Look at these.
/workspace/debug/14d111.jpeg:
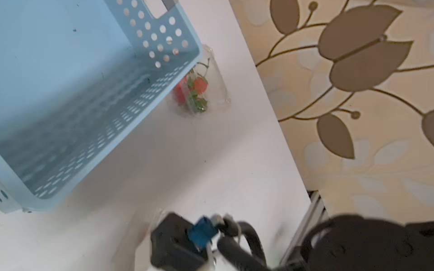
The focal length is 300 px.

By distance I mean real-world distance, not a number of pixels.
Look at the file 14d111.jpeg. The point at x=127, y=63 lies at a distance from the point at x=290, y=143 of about 52.3 cm.
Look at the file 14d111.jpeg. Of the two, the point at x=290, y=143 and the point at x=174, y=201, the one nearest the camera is the point at x=174, y=201.
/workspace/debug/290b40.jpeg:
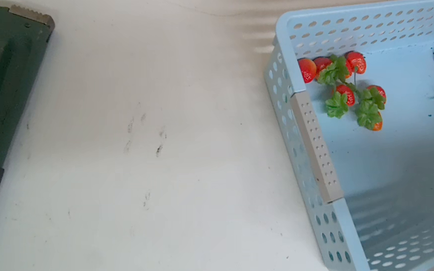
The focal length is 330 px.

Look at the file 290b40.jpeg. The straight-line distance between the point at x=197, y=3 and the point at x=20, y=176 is 20.9 cm.
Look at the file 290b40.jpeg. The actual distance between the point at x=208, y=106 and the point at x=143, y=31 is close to 9.0 cm.
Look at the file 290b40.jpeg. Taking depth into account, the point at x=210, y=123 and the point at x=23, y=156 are 14.2 cm apart.
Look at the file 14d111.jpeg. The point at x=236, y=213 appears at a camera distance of 49.4 cm.
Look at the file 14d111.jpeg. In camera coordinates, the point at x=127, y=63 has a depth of 38.9 cm.
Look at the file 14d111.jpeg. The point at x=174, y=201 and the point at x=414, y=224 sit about 25.4 cm from each other.
